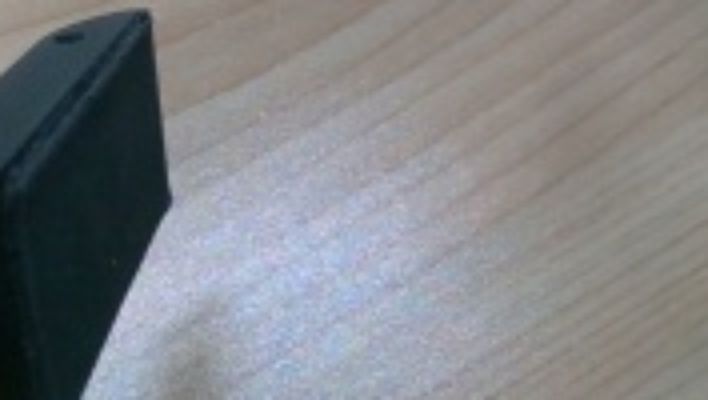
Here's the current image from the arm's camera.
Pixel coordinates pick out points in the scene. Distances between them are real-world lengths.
### Estimate the distance that separates the point at column 598, row 206 and the point at column 326, row 234. Answer in a sentence.
They're about 1.8 inches apart.

### How far away from the viewer does the point at column 326, row 234 sit? Tell me briefly.
Approximately 5.5 inches.

### How far from the camera would you say the point at column 554, row 322 is? Tell me briefly.
Looks like 5.4 inches.

### Find the distance between the point at column 554, row 322 and the point at column 574, row 86. Tell me briefly.
About 1.8 inches apart.

### Please report the distance between the lens and the point at column 598, row 206. Tell me briefly.
Approximately 5.7 inches.

